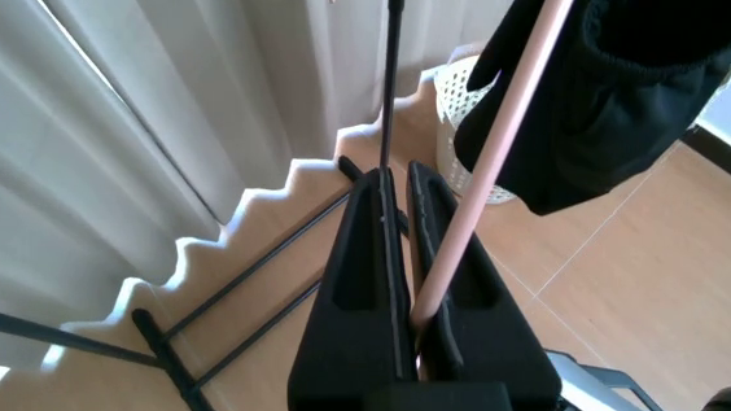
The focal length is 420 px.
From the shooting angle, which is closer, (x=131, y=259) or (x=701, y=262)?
(x=131, y=259)

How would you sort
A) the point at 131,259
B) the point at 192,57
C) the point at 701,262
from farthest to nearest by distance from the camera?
the point at 701,262, the point at 131,259, the point at 192,57

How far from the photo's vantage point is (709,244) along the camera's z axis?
1259 millimetres

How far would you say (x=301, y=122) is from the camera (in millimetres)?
1201

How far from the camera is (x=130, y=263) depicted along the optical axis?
1.042m

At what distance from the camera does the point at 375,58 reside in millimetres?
1204

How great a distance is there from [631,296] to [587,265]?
5.47 inches

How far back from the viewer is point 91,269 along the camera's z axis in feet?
3.346

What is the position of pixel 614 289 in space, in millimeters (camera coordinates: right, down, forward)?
(709, 240, 1202)

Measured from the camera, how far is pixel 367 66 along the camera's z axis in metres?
1.212

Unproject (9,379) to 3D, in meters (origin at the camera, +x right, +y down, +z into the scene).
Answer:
(-0.955, 0.467, 1.129)

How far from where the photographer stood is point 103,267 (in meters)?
1.049

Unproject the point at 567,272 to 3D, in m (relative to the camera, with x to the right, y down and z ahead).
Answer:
(0.583, 0.195, 1.228)

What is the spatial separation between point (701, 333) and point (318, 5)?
4.241 ft

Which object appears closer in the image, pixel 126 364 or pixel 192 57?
pixel 192 57

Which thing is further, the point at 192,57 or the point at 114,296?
the point at 114,296

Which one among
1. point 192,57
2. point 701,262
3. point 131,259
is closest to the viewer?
point 192,57

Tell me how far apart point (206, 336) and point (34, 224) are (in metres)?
0.523

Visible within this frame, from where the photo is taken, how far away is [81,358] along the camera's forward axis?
114.8 centimetres

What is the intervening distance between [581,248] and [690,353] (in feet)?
1.224

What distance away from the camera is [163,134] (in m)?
0.838

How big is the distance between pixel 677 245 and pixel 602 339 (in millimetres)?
399

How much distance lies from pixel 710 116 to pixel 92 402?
6.636ft
